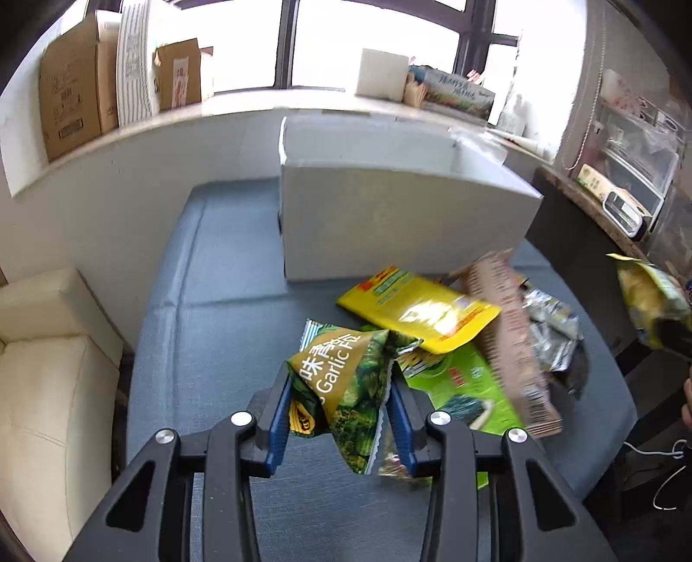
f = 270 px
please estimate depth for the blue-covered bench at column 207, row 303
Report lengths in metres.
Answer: 0.227
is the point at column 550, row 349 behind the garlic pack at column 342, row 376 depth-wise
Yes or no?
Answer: yes
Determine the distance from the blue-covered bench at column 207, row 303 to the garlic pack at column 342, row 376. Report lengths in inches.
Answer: 7.3
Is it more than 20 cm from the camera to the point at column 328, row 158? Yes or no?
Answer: yes
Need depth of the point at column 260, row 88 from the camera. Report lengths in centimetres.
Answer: 68.3
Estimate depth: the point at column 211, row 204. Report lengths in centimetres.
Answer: 35.4
